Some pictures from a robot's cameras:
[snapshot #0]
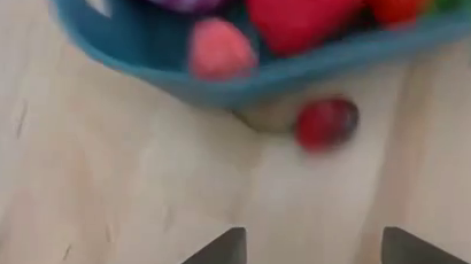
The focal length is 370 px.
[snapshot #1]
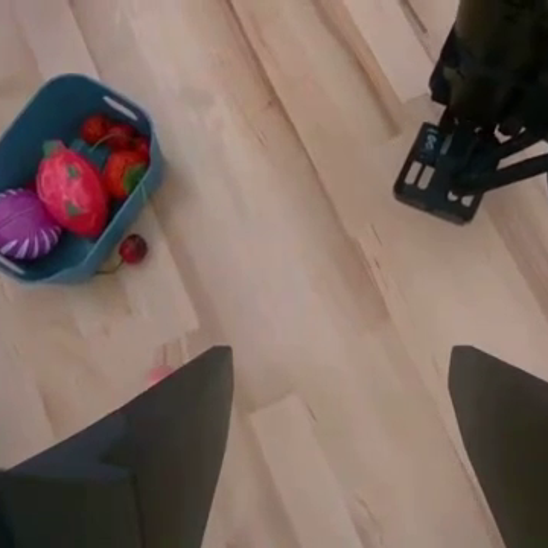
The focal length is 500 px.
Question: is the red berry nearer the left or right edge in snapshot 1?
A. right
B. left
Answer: B. left

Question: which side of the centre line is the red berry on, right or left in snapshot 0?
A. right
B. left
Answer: A. right

